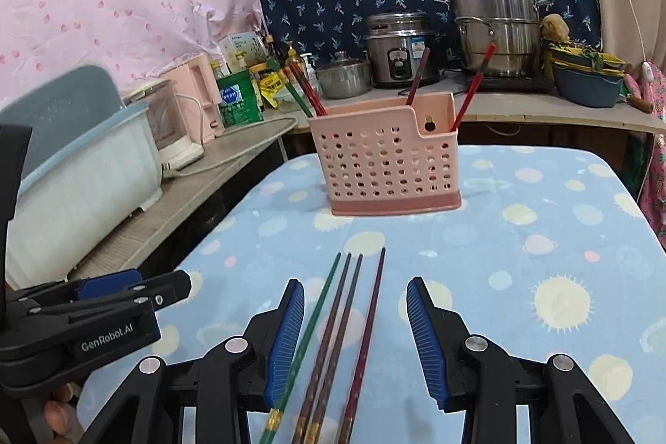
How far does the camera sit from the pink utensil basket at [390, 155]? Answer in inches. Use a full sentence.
The z-distance from the camera to the pink utensil basket at [390, 155] is 14.3 in.
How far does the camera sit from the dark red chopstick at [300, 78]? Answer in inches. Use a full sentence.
The z-distance from the camera to the dark red chopstick at [300, 78] is 15.1 in.
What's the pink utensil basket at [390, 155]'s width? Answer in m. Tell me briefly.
The pink utensil basket at [390, 155] is roughly 0.178 m across.
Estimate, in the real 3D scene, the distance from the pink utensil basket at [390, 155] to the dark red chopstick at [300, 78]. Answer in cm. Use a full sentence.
The straight-line distance between the pink utensil basket at [390, 155] and the dark red chopstick at [300, 78] is 16.7 cm.
